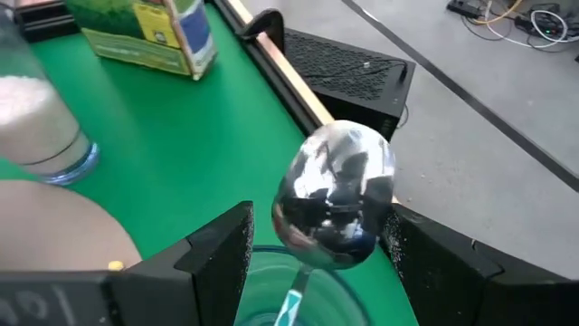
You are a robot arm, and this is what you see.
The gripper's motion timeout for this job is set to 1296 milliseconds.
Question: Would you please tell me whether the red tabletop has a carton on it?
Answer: The tabletop is green, with a carton on it.

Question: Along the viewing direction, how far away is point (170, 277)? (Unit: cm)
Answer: 5.6 cm

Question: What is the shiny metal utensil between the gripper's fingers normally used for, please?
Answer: It is normally used for scooping, stirring or eating food.

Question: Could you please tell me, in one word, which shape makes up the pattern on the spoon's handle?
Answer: Diamonds

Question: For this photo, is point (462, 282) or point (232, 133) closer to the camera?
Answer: point (462, 282)

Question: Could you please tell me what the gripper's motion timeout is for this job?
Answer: The gripper's motion timeout is 1296 milliseconds.

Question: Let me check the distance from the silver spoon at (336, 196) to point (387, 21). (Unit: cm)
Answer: 225.8 cm

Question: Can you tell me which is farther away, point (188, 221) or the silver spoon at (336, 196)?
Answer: point (188, 221)

